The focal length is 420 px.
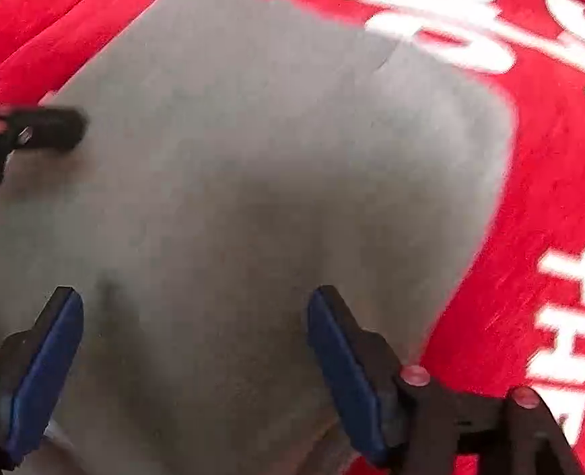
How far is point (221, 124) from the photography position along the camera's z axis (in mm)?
174

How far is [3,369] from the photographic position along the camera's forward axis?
0.070 metres

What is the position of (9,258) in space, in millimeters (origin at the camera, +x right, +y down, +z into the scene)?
(-121, 12, 150)

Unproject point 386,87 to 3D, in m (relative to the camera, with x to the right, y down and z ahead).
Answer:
(0.047, -0.069, 0.186)

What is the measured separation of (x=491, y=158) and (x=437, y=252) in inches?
2.21

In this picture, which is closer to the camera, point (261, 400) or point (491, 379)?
point (261, 400)

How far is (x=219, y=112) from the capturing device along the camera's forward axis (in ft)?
0.582

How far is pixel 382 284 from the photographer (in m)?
0.139

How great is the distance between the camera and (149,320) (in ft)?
0.441

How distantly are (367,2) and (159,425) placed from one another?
33.5 centimetres

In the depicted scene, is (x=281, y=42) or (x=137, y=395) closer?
(x=137, y=395)

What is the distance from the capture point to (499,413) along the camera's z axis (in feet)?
0.267

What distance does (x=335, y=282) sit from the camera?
13.9 centimetres

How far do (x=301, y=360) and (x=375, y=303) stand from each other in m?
0.031

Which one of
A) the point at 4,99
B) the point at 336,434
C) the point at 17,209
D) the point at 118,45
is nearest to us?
the point at 336,434

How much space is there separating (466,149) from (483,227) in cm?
3.8

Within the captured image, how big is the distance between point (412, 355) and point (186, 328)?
7.6 cm

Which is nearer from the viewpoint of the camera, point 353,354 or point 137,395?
point 353,354

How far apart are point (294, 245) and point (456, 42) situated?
0.783 feet

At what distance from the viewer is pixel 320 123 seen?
174mm

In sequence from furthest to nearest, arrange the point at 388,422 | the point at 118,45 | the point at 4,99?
the point at 4,99
the point at 118,45
the point at 388,422

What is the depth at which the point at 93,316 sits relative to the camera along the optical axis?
13.7 cm

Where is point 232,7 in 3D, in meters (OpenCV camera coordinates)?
(-0.032, -0.145, 0.232)
